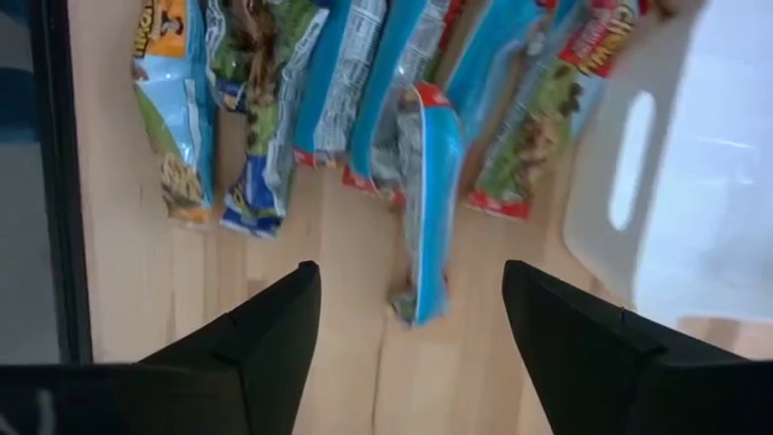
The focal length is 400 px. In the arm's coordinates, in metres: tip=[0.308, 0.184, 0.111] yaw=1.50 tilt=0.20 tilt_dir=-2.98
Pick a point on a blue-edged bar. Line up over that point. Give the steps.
Blue-edged bar: pixel (425, 207)
Going straight down, the gripper lands at: (415, 226)
Offset right in the picture ≈ 0.004 m
Offset up in the picture ≈ 0.009 m
Picture right, in the arm's axes = (cos(yaw), sin(yaw)) = (cos(1.50), sin(1.50)) = (0.071, 0.997)
Picture up, in the arm's axes = (-sin(yaw), cos(yaw)) = (-0.997, 0.071)
Move = offset right * picture right + offset up * picture up = 0.004 * (0.071, 0.997) + 0.009 * (-0.997, 0.071) = (-0.009, 0.005) m
Goal = tip + move = (0.308, 0.184) + (-0.009, 0.005) = (0.299, 0.189) m
Length of the move = sqrt((-0.009)^2 + 0.005^2) = 0.010 m
Already lined up (within 0.02 m)? 0.010 < 0.02, so yes
